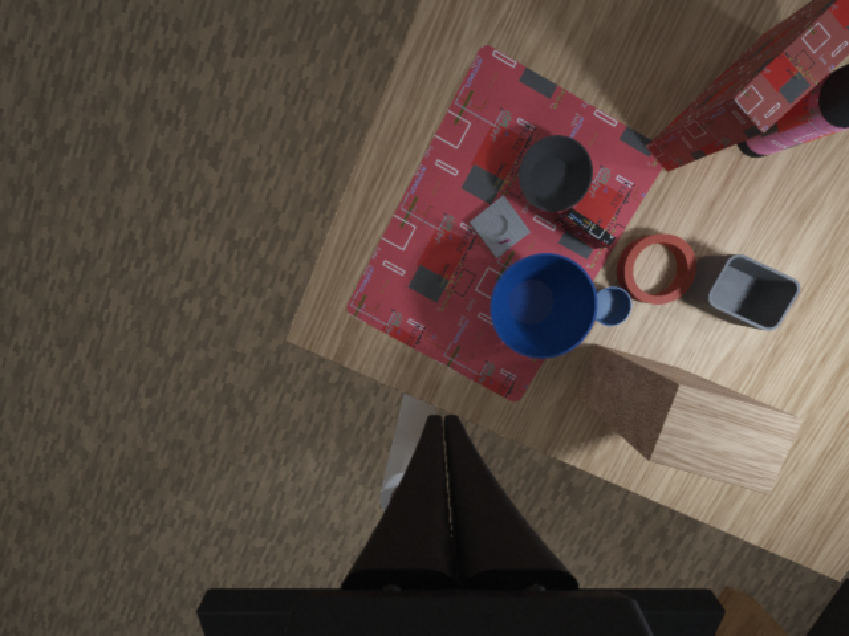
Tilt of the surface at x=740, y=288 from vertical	90 deg
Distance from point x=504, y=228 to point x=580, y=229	10.3 cm
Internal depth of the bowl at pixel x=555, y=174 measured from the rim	2.5 cm
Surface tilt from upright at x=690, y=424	90 deg
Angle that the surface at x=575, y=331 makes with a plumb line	20 deg
